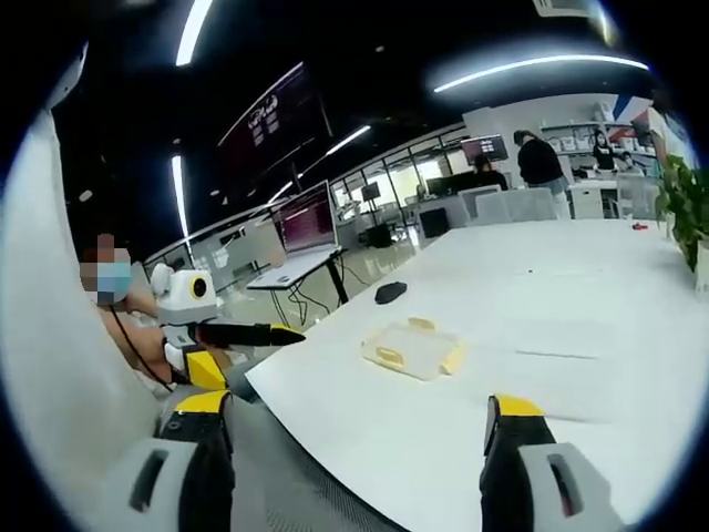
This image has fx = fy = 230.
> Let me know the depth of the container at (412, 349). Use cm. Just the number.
39.8
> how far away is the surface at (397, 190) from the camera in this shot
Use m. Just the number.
4.916
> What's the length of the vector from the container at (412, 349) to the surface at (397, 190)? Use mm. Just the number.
5102
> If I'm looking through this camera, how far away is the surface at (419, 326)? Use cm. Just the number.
43.1
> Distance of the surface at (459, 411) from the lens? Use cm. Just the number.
24.3
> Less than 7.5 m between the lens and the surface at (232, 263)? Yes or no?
yes
